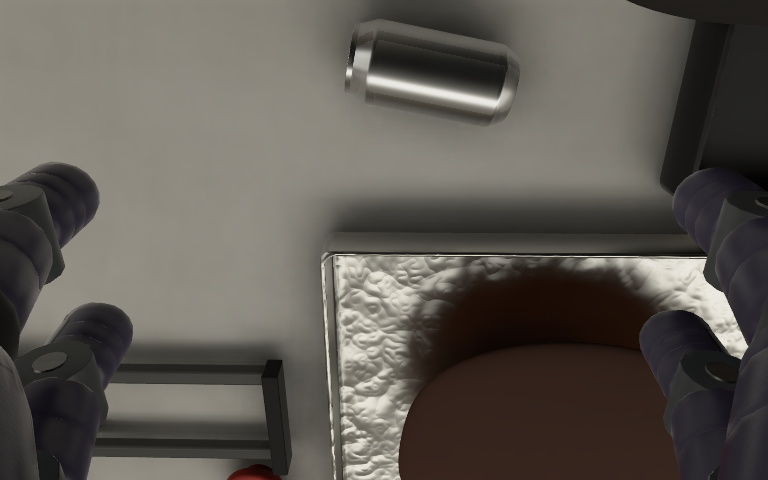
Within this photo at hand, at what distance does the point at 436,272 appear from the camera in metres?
0.49

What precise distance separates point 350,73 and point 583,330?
32.9 centimetres

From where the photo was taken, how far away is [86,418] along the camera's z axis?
0.12m

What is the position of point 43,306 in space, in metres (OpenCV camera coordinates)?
(-0.334, 0.065, 0.517)

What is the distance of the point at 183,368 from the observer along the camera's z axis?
1.703 ft

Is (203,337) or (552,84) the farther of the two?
(203,337)

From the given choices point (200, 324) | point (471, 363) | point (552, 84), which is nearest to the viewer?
point (552, 84)

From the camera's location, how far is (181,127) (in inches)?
17.31

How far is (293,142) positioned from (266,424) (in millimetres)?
317

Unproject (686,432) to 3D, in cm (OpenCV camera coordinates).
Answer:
(6.9, 4.4, 12.0)

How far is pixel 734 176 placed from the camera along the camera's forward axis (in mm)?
132

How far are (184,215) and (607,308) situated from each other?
0.40 metres

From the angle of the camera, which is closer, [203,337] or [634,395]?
[634,395]

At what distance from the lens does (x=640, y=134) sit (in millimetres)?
434

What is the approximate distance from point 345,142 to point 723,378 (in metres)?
0.35

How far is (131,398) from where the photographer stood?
22.22 inches

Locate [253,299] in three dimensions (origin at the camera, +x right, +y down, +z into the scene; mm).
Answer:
(-126, 57, 509)

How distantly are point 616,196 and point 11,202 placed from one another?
1.461ft

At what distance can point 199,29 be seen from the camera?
407 mm

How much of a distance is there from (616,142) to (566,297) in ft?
0.48

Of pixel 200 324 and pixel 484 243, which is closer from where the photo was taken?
pixel 484 243

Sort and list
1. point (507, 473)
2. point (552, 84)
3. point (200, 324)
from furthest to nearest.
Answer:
point (200, 324), point (507, 473), point (552, 84)

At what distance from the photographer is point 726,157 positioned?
0.44 metres
